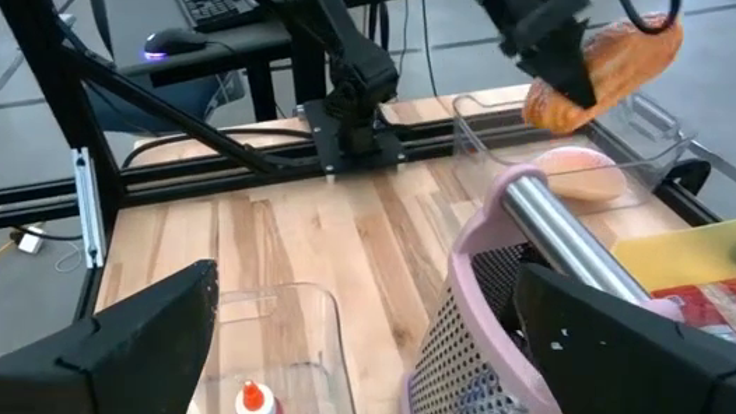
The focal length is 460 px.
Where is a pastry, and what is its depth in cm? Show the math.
Pixel: (634, 51)
Opposite edges: (585, 43), (623, 98)
Size in pixels = sqrt((623 - 585)**2 + (98 - 43)**2) = 67 px
Real size ~ 6.2 cm
Depth = focal length * real size / size in pixels = 460 * 6.2 / 67 = 42.6 cm
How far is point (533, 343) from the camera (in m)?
0.098
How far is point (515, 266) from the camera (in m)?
0.298
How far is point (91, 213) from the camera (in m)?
0.577
